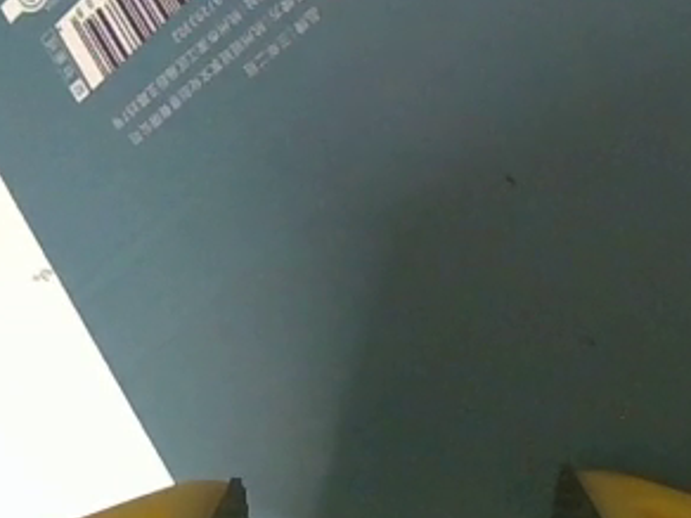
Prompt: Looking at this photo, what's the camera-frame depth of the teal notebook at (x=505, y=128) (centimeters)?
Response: 9.5 cm.

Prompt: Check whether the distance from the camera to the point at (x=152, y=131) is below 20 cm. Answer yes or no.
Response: Yes.

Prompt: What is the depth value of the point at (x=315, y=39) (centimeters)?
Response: 10.2 cm.

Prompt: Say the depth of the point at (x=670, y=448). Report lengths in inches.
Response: 3.6 in.

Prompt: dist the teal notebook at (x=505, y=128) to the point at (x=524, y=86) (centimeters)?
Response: 0.5 cm.

